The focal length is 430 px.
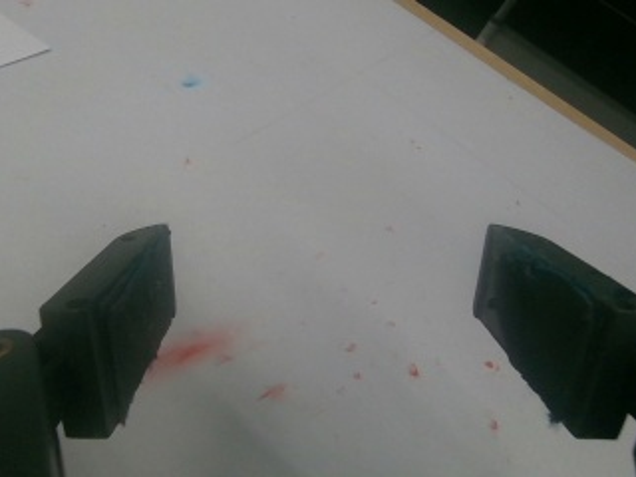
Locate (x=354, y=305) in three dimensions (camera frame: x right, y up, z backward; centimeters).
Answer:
(1.5, -2.7, -17.9)

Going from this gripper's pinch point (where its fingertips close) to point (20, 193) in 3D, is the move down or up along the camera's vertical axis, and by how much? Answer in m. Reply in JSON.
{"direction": "up", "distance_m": 0.023}

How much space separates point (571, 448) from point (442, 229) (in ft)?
0.358

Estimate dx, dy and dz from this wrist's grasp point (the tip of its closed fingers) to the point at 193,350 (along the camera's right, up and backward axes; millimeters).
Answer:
(-43, -31, -30)

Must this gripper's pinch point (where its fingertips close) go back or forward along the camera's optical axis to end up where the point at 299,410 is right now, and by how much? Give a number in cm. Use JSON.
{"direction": "forward", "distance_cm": 3.2}

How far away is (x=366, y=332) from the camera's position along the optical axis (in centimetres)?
17.3

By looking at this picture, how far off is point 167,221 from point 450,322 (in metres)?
0.128

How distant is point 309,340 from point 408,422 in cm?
4.6

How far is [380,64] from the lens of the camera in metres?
0.318

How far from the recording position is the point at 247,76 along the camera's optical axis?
0.248 m

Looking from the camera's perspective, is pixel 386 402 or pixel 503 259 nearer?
pixel 503 259

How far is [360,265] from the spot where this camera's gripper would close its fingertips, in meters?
0.083

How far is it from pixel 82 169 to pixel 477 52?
0.411 m

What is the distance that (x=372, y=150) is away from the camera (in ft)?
0.820

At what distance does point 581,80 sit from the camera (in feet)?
4.671

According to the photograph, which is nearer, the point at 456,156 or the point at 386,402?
the point at 386,402

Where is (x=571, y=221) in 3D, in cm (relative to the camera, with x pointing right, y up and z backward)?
(16.1, 1.1, -28.4)

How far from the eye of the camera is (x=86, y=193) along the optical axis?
0.162 metres

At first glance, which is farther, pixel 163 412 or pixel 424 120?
pixel 424 120

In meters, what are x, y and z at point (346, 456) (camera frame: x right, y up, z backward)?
(0.009, -0.071, -0.141)

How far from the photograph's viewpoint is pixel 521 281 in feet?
0.287

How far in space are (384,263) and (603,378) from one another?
130 millimetres

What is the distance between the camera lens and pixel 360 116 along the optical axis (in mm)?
266

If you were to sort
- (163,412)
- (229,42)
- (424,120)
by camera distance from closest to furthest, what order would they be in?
(163,412) → (229,42) → (424,120)

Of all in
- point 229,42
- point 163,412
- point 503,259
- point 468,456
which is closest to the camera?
point 503,259

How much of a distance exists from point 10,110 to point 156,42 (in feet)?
0.304

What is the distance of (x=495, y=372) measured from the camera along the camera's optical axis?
0.187m
